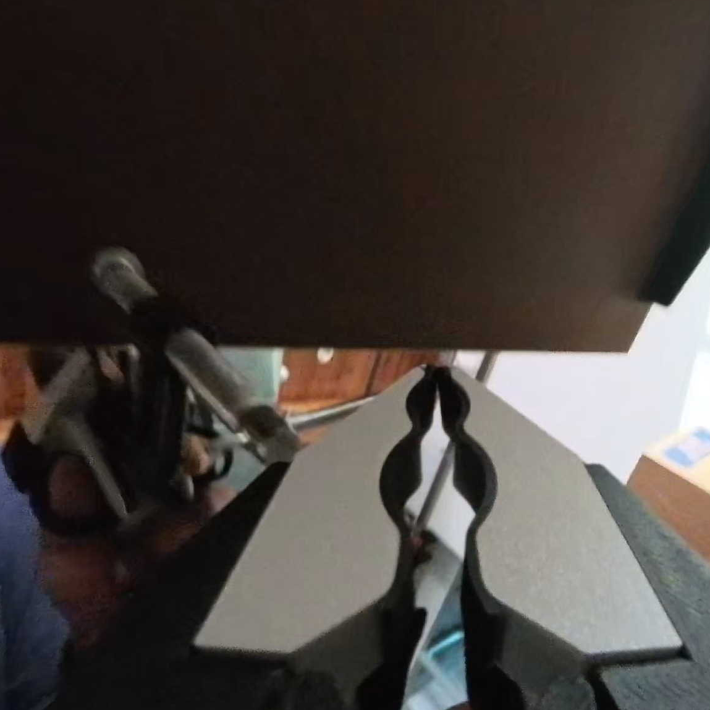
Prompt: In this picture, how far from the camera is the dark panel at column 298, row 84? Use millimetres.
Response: 238 mm

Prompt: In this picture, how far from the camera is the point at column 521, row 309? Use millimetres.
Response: 401 mm

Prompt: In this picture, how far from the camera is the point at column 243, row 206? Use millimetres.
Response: 244 mm

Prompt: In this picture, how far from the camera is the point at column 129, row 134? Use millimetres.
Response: 211 mm

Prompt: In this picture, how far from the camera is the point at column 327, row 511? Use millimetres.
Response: 85 mm

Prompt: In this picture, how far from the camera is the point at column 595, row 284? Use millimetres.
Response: 454 mm

